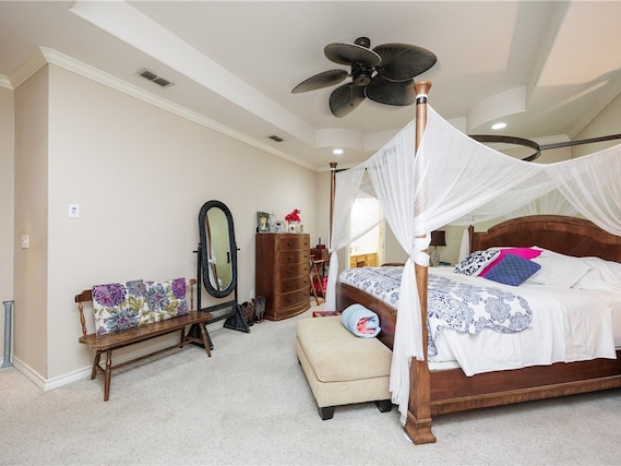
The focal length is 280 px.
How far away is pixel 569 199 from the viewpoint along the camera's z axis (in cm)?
234

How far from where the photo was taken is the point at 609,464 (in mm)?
1572

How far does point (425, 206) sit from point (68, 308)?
9.69ft

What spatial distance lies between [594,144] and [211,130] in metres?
4.49

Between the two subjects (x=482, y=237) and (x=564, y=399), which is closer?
(x=564, y=399)

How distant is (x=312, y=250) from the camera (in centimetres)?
579

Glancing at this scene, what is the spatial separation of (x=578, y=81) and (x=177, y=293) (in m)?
4.34

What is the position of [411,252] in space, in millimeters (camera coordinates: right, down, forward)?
(643, 124, 1807)

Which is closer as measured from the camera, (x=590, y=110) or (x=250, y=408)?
(x=250, y=408)

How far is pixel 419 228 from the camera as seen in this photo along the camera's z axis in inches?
69.8

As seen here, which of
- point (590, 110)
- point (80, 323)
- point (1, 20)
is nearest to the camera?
point (1, 20)

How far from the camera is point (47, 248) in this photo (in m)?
2.30

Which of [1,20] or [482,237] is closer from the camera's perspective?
[1,20]

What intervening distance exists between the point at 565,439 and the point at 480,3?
2987mm

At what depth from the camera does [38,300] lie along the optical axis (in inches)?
93.9

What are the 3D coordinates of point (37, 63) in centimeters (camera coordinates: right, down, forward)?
(-226, -140, 235)

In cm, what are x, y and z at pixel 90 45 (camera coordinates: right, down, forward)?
(-172, -147, 222)

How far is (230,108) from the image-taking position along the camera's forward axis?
3.28m

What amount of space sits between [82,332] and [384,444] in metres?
2.57

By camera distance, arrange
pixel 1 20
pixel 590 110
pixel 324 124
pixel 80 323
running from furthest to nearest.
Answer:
1. pixel 324 124
2. pixel 590 110
3. pixel 80 323
4. pixel 1 20

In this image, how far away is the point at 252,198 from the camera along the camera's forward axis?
4373mm

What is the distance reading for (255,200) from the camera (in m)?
4.44

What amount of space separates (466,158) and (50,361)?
3493 mm
